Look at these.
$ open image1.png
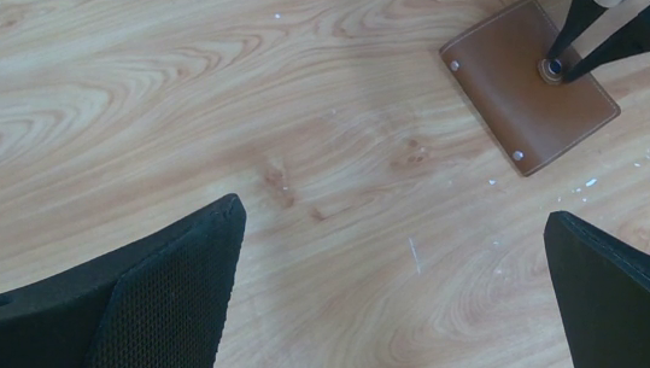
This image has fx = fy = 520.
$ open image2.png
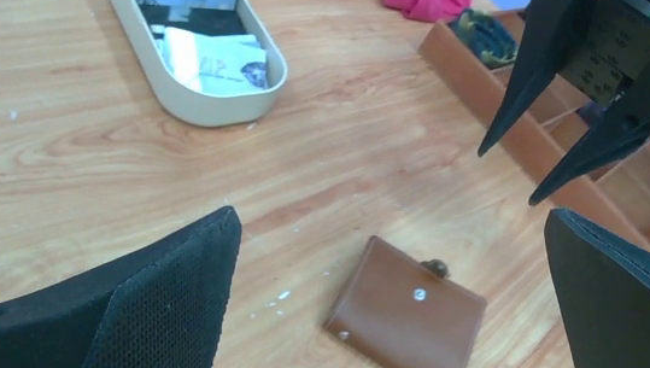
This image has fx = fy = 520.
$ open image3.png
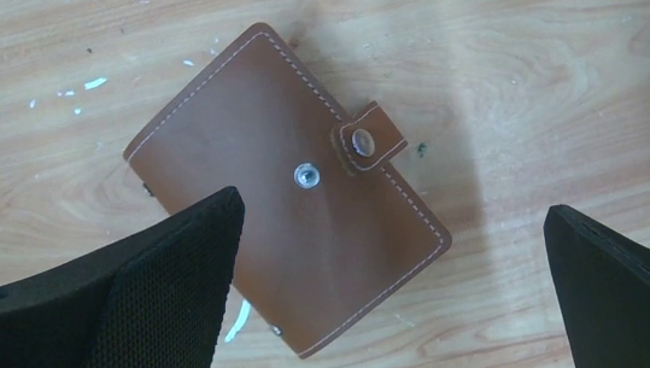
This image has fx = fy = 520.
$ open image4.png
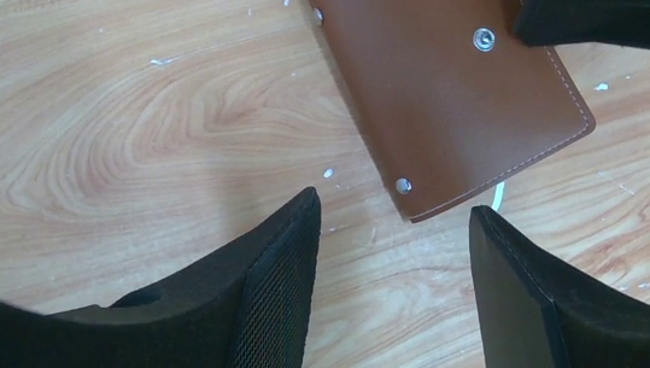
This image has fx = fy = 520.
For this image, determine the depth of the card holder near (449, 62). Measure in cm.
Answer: 19
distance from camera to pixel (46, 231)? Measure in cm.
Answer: 20
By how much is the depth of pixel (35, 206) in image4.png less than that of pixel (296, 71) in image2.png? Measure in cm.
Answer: 32
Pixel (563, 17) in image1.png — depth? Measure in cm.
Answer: 36
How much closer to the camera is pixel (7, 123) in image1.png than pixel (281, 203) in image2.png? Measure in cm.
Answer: 7
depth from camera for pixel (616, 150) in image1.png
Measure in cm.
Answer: 34
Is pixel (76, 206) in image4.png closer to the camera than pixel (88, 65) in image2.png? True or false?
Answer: true
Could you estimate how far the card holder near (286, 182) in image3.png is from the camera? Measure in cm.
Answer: 19
